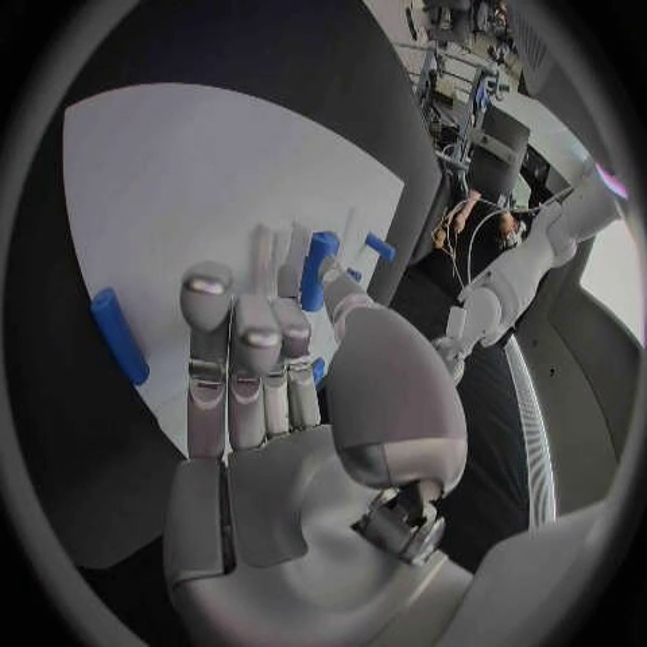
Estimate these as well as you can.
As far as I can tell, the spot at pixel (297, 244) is 15 cm from the camera.
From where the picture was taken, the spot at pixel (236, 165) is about 8 cm away.
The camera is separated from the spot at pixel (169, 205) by 7 cm.
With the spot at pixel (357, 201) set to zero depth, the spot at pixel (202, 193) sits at -11 cm.
